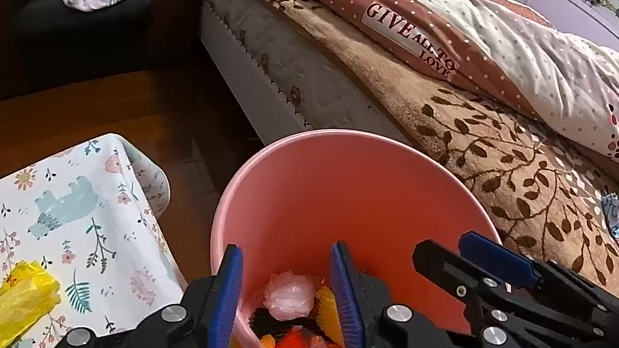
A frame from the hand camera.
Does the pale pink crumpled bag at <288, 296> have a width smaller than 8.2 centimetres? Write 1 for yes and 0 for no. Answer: 1
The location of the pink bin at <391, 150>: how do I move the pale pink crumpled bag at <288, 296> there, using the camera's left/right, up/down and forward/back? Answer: Right by 9.1 centimetres, up by 15.8 centimetres, back by 6.3 centimetres
